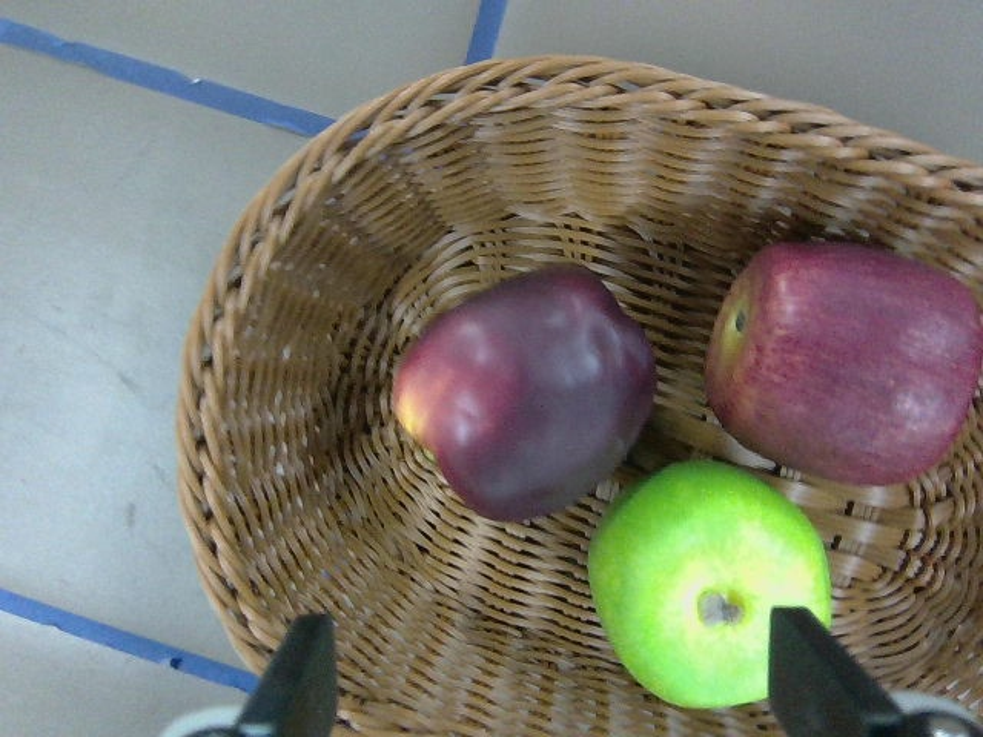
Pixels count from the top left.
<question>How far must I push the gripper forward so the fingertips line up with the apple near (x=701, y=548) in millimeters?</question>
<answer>64 mm</answer>
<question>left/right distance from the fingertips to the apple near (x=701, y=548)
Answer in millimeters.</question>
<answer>right: 53 mm</answer>
